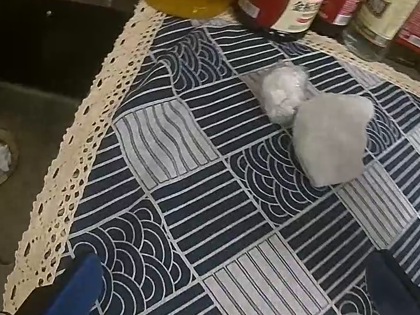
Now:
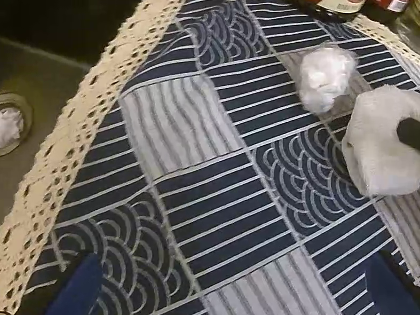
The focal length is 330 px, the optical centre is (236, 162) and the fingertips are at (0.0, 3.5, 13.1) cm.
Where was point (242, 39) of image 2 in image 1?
[208, 65]
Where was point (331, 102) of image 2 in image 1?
[292, 112]
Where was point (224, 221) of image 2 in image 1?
[211, 218]
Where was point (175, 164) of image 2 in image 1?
[165, 175]
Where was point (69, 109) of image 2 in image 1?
[68, 137]
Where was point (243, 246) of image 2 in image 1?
[229, 237]
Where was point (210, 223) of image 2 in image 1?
[199, 221]
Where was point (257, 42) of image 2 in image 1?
[221, 67]
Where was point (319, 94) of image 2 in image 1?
[282, 107]
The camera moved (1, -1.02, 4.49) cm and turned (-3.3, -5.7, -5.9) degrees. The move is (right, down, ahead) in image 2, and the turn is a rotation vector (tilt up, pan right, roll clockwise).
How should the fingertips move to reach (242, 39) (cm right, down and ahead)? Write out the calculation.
Match in image 1: (208, 65)
Lens distortion: too large to triangulate
Depth by eye ≈ 28.1 cm
Right of the camera ≈ 0.5 cm
Down from the camera ≈ -11.0 cm
From the fingertips = (right, down, depth) − fingertips = (0.5, -11.0, 28.1) − (0.0, 3.5, 13.1) = (0.5, -14.5, 15.0) cm
Between the fingers? no
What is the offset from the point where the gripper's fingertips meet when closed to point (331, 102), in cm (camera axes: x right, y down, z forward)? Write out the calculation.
Match in image 1: (292, 112)
Lens distortion: small
With the camera's turn undone = (292, 112) rotated by (3.3, 5.7, 5.9) degrees = (333, 99)
Disparity in y = 99 − 102 = -3 px, too small to triangulate
Depth by eye ≈ 24.5 cm
Right of the camera ≈ 7.4 cm
Down from the camera ≈ -4.7 cm
From the fingertips = (right, down, depth) − fingertips = (7.4, -4.7, 24.5) − (0.0, 3.5, 13.1) = (7.4, -8.2, 11.4) cm
Between the fingers? no
